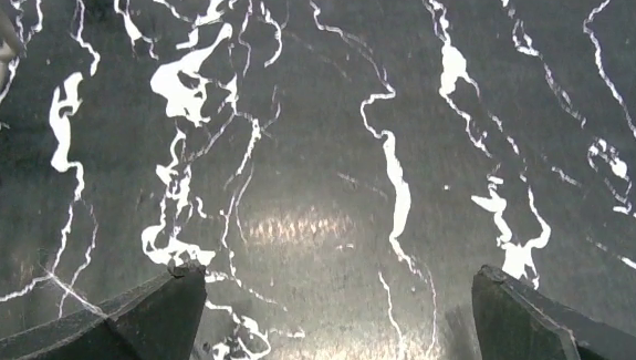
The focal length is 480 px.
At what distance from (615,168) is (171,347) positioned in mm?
182

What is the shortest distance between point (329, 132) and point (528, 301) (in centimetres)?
12.7

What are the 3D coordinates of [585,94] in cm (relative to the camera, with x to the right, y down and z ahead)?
(12.1, -3.9, 20.9)

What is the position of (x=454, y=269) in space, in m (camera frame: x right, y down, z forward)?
(0.052, 0.034, 0.177)

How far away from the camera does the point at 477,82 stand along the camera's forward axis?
0.217 meters

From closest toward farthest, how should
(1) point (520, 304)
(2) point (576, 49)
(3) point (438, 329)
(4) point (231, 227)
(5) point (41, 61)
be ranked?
(1) point (520, 304)
(3) point (438, 329)
(4) point (231, 227)
(2) point (576, 49)
(5) point (41, 61)

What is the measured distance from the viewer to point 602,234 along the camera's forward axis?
17.8 centimetres

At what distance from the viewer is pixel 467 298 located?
0.172 meters

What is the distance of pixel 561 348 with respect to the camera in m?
0.080

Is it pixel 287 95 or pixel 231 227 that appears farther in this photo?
pixel 287 95

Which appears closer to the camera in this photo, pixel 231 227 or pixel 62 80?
pixel 231 227

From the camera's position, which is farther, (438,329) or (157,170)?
(157,170)

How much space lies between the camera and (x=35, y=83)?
0.785ft

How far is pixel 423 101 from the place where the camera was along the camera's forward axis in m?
0.215

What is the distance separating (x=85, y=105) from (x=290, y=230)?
0.116 m

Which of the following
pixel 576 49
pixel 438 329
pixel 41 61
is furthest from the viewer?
pixel 41 61

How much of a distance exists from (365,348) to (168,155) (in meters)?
0.117

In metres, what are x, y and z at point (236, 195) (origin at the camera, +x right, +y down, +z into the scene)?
(-0.033, 0.007, 0.201)

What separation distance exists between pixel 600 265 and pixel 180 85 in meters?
0.196

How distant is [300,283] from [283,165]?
52 mm

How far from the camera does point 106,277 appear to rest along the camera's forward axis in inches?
7.48

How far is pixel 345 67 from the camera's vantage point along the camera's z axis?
0.748ft

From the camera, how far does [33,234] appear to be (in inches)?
7.94
